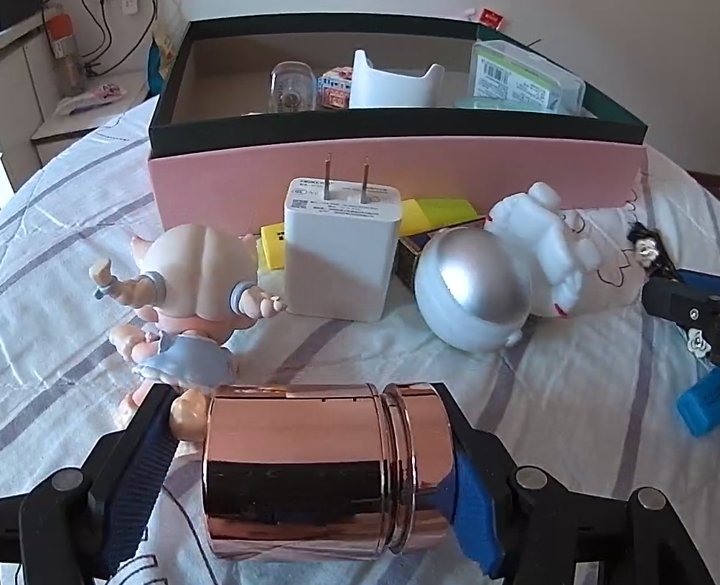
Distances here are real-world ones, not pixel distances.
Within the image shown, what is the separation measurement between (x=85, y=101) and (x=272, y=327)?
3.864 feet

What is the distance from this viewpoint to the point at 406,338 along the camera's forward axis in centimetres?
16.7

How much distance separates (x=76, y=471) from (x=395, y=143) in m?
0.171

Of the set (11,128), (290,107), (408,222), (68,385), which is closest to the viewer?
(68,385)

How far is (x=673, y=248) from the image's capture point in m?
0.229

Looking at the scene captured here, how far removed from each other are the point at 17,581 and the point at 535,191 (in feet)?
0.738

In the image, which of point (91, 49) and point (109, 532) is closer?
point (109, 532)

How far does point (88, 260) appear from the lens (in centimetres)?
17.5

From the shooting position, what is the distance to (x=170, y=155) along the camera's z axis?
0.165 m

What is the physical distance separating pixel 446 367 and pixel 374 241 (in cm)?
5.3

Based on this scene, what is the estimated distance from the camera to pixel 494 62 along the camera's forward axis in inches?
11.05

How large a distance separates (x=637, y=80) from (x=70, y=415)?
219.3 cm

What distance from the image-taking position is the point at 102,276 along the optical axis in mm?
110

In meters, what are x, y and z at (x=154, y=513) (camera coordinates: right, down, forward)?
(-0.057, 0.065, 0.107)

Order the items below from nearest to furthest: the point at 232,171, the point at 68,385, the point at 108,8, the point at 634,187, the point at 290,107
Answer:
the point at 68,385
the point at 232,171
the point at 290,107
the point at 634,187
the point at 108,8

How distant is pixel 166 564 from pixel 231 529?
4.2 centimetres

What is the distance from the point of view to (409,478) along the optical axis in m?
0.087

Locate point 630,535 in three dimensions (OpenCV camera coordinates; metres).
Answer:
(0.050, 0.043, 0.060)

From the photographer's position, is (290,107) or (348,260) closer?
(348,260)

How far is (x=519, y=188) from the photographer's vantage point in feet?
0.730

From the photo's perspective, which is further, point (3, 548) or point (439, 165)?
point (439, 165)

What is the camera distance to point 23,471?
0.345ft

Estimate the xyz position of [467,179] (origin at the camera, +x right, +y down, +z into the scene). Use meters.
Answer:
(0.054, -0.055, 0.210)
